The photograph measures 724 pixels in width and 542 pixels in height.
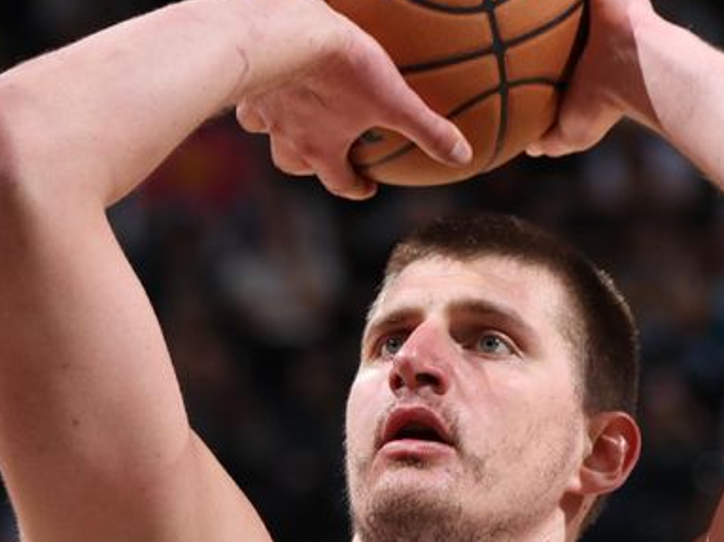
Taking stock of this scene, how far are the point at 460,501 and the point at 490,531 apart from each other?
0.10 m

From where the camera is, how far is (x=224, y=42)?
3.22m

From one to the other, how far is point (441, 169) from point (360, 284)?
8.62 m

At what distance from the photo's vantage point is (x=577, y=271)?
3.73 meters

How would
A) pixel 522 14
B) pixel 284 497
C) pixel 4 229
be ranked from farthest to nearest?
pixel 284 497, pixel 522 14, pixel 4 229

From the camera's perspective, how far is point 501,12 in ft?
11.5

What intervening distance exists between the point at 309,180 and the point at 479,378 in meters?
9.47

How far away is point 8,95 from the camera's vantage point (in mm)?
3034

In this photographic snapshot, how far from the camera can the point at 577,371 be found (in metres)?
3.65

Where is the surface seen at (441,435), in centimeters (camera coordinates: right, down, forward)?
(12, 25, 341)

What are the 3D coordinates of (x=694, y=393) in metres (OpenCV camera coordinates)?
(1.67, 0.61, 11.05)

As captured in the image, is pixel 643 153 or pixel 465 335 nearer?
pixel 465 335

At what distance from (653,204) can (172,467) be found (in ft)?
30.4

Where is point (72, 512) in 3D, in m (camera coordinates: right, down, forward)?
(-0.40, 0.34, 3.07)

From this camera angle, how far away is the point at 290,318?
1184cm

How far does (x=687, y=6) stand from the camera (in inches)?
535

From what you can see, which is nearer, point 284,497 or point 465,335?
point 465,335

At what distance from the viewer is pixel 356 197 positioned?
3.74 meters

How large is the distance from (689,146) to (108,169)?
0.99m

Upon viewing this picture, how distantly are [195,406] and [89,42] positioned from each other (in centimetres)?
769

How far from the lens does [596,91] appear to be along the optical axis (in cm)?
370

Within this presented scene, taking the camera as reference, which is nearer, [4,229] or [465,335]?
[4,229]

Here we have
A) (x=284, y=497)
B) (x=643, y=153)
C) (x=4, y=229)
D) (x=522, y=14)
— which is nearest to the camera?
(x=4, y=229)
